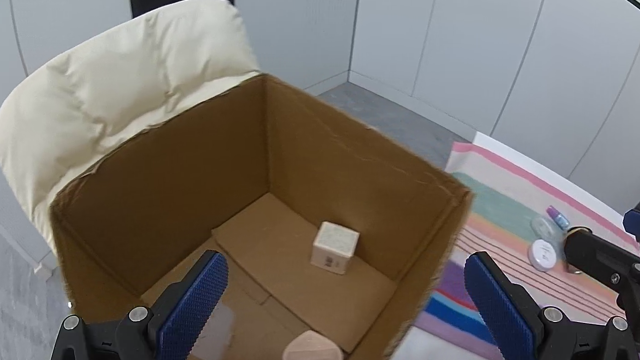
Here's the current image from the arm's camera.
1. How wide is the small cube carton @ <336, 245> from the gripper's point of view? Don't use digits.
five centimetres
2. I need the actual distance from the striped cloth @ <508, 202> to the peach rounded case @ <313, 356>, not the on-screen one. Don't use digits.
forty-one centimetres
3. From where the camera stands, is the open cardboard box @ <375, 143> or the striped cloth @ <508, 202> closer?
the open cardboard box
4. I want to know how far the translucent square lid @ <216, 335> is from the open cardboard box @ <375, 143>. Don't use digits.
thirty centimetres
